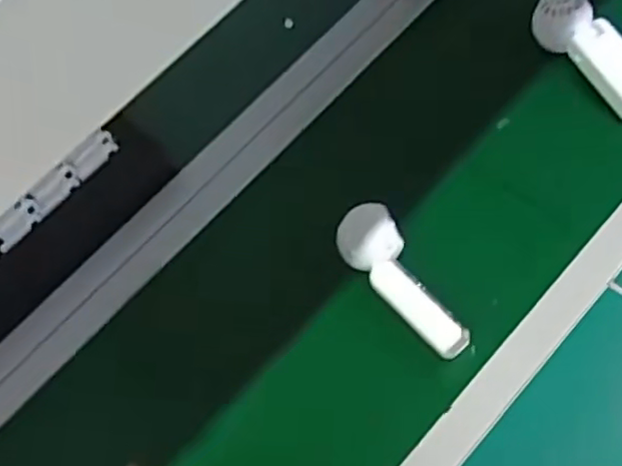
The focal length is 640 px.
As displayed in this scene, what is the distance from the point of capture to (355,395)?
23.83 inches

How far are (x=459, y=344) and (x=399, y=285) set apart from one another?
78 mm

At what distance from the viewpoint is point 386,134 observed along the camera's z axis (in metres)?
1.116

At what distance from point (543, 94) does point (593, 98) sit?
0.055m

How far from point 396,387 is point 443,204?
198 millimetres

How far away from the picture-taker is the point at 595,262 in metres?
0.583

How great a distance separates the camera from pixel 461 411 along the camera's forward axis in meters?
0.549

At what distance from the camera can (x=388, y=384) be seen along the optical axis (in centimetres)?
60.0

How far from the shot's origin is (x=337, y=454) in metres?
0.596

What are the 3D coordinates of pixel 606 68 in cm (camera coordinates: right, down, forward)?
(31.0, -16.7, 65.2)

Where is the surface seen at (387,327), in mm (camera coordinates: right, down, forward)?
(77, 93, 604)

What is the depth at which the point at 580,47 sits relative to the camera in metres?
0.670

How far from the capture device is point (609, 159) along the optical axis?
640 mm

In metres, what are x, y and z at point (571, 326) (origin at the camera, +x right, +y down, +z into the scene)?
(0.246, 0.089, 0.564)

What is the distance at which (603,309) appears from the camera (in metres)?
0.562

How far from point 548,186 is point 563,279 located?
11.5cm
